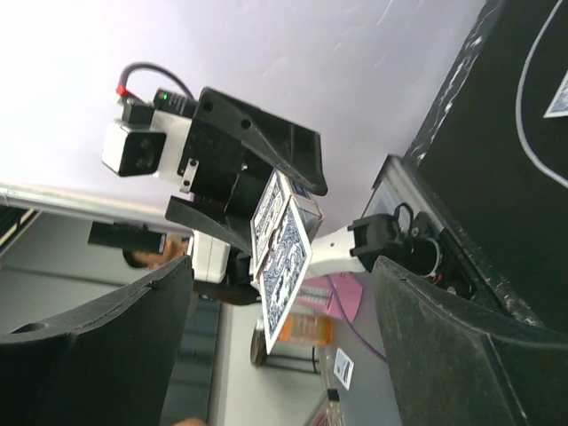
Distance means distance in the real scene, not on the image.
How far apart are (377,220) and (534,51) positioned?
30.8 centimetres

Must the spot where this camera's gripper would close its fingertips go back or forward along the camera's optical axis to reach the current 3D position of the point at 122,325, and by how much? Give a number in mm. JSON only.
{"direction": "back", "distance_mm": 65}

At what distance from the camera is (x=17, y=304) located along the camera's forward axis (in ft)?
9.146

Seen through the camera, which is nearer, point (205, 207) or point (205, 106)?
point (205, 106)

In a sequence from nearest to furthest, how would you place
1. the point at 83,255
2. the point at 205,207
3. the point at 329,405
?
1. the point at 205,207
2. the point at 329,405
3. the point at 83,255

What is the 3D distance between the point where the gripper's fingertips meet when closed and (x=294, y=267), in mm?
26

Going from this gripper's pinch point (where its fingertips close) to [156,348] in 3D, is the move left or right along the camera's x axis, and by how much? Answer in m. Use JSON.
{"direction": "left", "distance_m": 0.038}

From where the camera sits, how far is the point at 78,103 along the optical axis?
2.314ft

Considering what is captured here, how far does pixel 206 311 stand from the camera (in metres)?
2.750

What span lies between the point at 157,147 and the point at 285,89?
0.474 meters

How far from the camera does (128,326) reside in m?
0.087

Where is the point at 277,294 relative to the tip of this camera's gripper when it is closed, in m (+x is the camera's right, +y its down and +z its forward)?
(-0.002, 0.022, 0.038)

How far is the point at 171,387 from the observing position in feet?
7.505

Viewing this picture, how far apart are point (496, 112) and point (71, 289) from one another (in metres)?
3.386

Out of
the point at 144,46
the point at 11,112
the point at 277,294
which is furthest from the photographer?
the point at 11,112

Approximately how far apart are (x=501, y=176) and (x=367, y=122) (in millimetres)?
343

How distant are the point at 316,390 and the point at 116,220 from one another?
84.22 inches

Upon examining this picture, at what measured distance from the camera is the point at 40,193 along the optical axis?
807mm

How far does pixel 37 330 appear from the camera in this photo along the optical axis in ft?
0.223

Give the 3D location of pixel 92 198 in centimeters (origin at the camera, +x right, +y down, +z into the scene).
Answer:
(-46.0, -4.4, 82.9)

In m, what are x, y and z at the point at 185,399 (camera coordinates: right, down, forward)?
(-0.649, 1.197, 2.255)

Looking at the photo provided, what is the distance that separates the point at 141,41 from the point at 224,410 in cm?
225.4

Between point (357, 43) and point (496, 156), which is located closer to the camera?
point (496, 156)

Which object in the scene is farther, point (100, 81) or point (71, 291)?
point (71, 291)

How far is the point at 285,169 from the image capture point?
24.5 centimetres

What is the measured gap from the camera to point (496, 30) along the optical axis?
54.1 cm

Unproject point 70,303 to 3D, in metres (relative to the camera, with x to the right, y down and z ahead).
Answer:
(-1.799, 0.735, 2.897)
